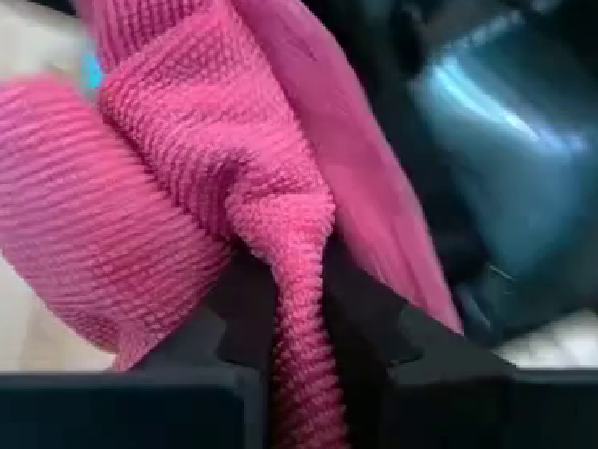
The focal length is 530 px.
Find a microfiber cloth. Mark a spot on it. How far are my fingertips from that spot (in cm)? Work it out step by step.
Where the fingertips would meet: pixel (290, 263), depth: about 10.9 cm
Microfiber cloth: pixel (220, 147), depth: about 9.0 cm
Forward = object depth - fingertip depth = 9.0 - 10.9 = -1.9 cm
Right of the fingertips: about -1.4 cm
Down from the fingertips: about -2.3 cm
Distance = sqrt(forward^2 + right^2 + down^2) = sqrt((-1.9)^2 + (-1.4)^2 + (-2.3)^2) = 3.3 cm
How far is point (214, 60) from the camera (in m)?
0.097
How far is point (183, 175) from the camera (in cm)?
8.9
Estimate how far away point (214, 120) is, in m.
0.094
